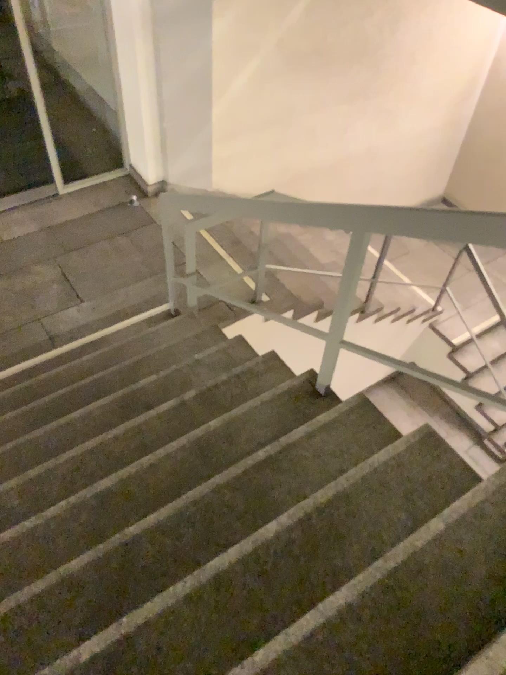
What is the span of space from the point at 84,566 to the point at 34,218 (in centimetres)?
356

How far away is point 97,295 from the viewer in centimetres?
402

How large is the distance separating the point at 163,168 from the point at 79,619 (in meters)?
3.85

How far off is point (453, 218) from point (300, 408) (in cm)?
111

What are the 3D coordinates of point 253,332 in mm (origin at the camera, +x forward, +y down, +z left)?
(3961, 13, -8)

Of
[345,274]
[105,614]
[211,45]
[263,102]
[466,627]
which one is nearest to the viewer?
[466,627]

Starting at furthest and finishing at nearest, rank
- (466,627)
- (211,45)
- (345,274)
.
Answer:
(211,45), (345,274), (466,627)

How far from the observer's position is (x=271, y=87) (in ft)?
15.9

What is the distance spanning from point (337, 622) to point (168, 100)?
3935 millimetres

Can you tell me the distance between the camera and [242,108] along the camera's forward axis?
4812 millimetres

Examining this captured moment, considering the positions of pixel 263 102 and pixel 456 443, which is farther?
pixel 263 102

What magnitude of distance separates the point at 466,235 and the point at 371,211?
358 millimetres

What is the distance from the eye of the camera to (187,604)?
1482mm

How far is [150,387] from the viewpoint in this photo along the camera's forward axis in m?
2.74

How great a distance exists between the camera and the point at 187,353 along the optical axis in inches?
120

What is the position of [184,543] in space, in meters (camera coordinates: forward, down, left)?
(1.75, 0.67, 0.21)

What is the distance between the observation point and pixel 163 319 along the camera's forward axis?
12.2 feet

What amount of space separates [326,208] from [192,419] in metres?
1.09

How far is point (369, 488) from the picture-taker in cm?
174

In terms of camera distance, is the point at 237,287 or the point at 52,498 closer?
the point at 52,498

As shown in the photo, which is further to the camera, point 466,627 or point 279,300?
point 279,300

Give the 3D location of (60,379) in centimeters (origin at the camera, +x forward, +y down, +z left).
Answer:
(310, 28, 107)

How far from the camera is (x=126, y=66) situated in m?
4.03
